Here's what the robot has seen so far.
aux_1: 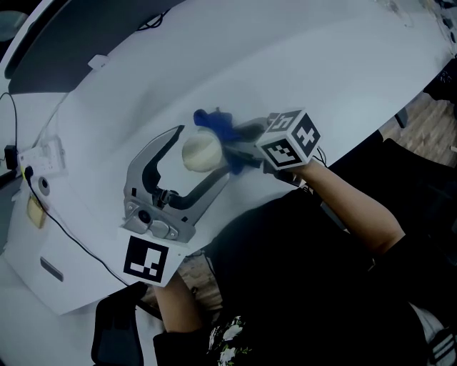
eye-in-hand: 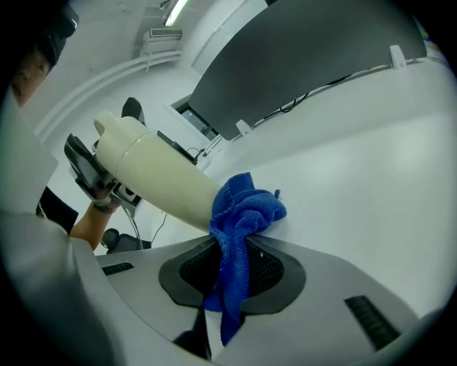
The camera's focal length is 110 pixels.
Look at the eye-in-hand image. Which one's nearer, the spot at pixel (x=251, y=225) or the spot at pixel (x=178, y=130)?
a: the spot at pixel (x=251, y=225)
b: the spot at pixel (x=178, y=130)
a: the spot at pixel (x=251, y=225)
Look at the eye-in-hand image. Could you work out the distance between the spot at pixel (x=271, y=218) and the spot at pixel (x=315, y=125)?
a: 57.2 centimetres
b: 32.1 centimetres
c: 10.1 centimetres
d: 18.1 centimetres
d: 18.1 centimetres
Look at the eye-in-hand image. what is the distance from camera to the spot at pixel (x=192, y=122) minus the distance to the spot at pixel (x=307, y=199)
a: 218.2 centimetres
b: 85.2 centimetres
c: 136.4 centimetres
a: 218.2 centimetres
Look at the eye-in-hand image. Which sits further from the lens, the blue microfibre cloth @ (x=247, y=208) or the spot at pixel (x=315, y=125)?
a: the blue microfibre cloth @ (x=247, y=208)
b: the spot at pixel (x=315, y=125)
b: the spot at pixel (x=315, y=125)
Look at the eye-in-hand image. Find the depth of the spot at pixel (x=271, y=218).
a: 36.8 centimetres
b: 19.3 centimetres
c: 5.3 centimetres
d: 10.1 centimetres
d: 10.1 centimetres
